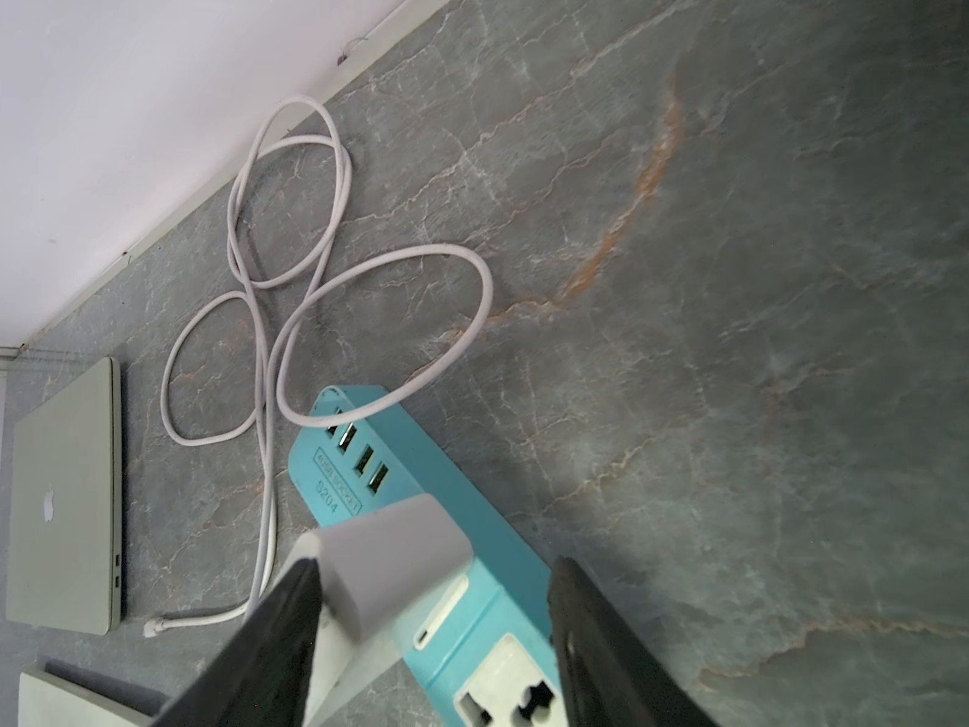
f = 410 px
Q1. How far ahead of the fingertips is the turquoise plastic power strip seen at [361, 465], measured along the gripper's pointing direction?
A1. 6.3 cm

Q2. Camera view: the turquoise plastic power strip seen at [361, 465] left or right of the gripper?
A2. left

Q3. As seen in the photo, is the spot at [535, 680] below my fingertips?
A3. yes

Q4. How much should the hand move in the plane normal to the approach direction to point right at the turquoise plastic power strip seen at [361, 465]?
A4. left: 2.8 cm and down: 2.0 cm

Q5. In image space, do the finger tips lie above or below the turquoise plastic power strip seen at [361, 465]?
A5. below

